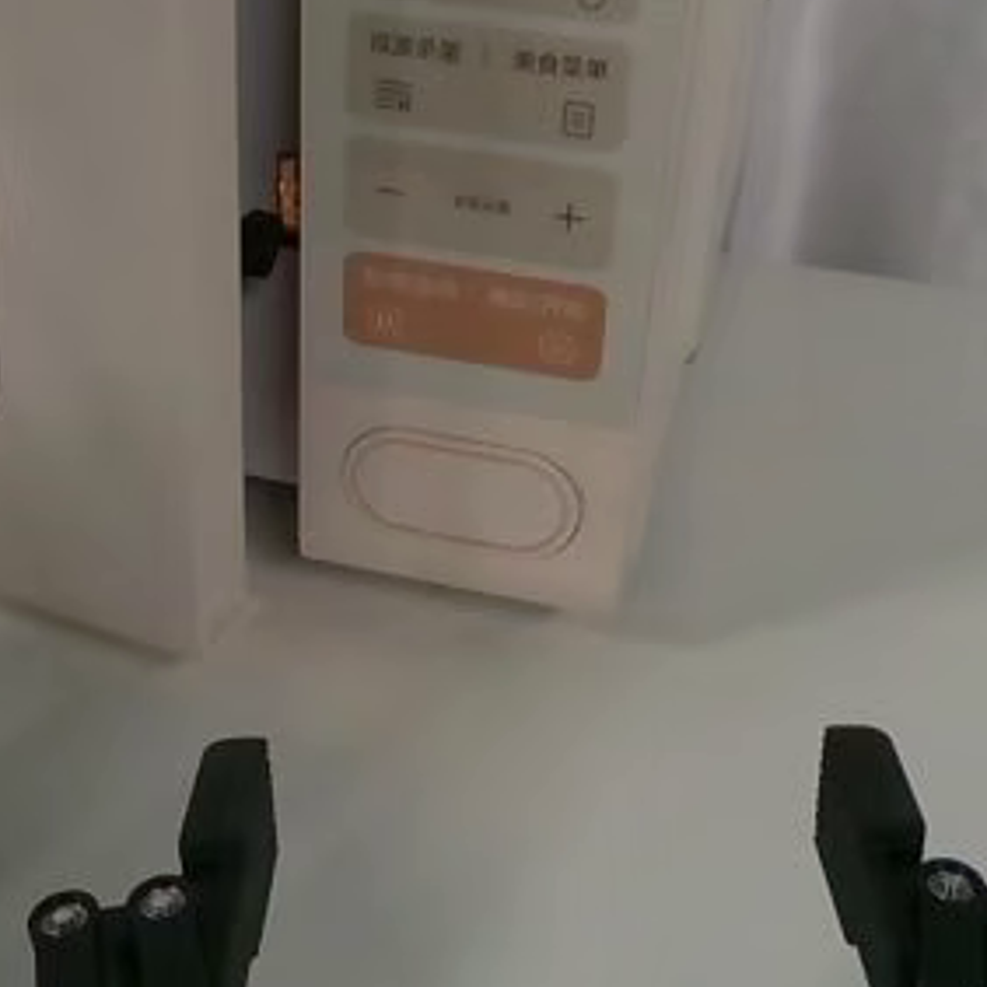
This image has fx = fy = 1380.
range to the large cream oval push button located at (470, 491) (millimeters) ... 326
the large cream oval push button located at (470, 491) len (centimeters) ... 6
